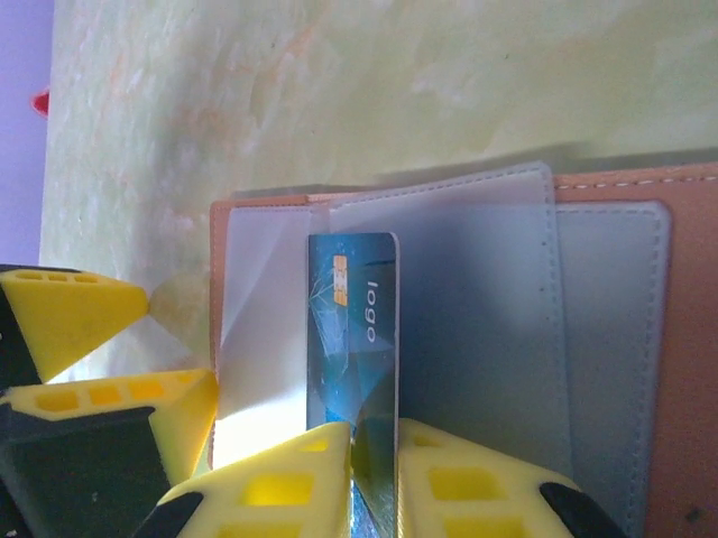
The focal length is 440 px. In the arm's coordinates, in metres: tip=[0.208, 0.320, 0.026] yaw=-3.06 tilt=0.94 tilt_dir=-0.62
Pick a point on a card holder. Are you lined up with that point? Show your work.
Card holder: at (684, 370)
Where the gripper would land, going straight down: (370, 440)
Error right in the image ~ 0.054 m
Error up in the image ~ 0.017 m
Image right, in the arm's axes = (cos(yaw), sin(yaw)) = (cos(-3.06), sin(-3.06)) = (-0.997, -0.082)
Image up, in the arm's axes = (-sin(yaw), cos(yaw)) = (0.082, -0.997)
Move = error right * image right + error up * image up = 0.054 * (-0.997, -0.082) + 0.017 * (0.082, -0.997) = (-0.052, -0.021) m
Goal = tip + move = (0.208, 0.320) + (-0.052, -0.021) = (0.156, 0.299) m
Length of the move = sqrt((-0.052)**2 + (-0.021)**2) = 0.056 m
Lined up (within 0.02 m)? 0.056 >= 0.02, so no
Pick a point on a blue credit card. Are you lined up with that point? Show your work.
Blue credit card: at (353, 314)
Where the gripper would land, going straight down: (370, 440)
Error right in the image ~ -0.002 m
Error up in the image ~ 0.027 m
Image right, in the arm's axes = (cos(yaw), sin(yaw)) = (cos(-3.06), sin(-3.06)) = (-0.997, -0.082)
Image up, in the arm's axes = (-sin(yaw), cos(yaw)) = (0.082, -0.997)
Move = error right * image right + error up * image up = -0.002 * (-0.997, -0.082) + 0.027 * (0.082, -0.997) = (0.004, -0.027) m
Goal = tip + move = (0.208, 0.320) + (0.004, -0.027) = (0.212, 0.293) m
Length of the move = sqrt(0.004**2 + (-0.027)**2) = 0.027 m
Lined up (within 0.02 m)? 0.027 >= 0.02, so no
